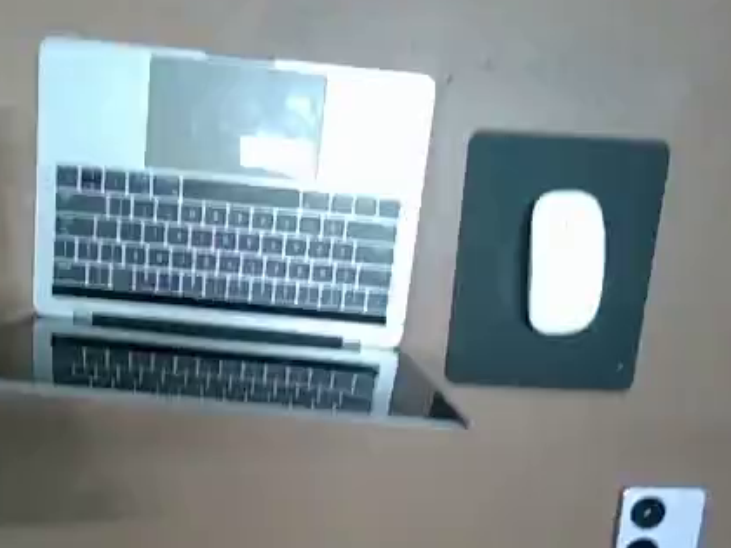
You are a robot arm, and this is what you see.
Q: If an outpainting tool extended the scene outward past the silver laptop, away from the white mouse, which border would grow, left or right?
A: left
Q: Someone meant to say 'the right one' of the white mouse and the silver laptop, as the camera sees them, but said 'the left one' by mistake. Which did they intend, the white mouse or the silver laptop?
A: the white mouse
